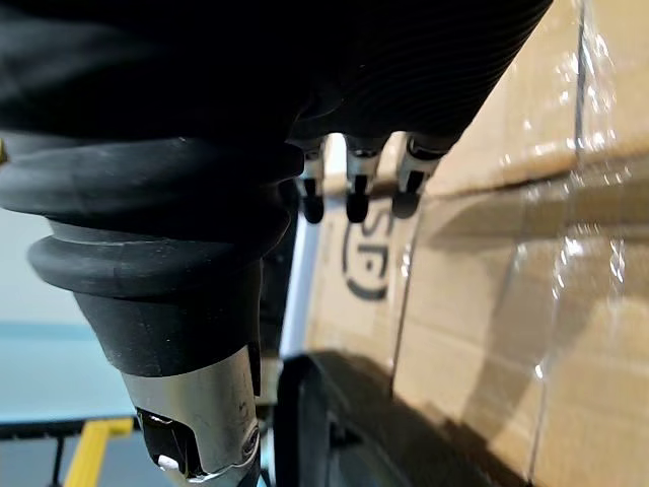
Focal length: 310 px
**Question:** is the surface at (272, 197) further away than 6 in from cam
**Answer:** nope

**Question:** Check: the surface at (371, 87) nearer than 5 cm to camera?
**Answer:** nope

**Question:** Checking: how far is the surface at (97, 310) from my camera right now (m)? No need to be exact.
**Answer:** Estimated at 0.06 m.

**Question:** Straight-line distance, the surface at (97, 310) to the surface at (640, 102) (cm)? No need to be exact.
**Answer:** Around 24 cm.

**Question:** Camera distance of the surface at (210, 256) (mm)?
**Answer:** 62 mm from the camera.

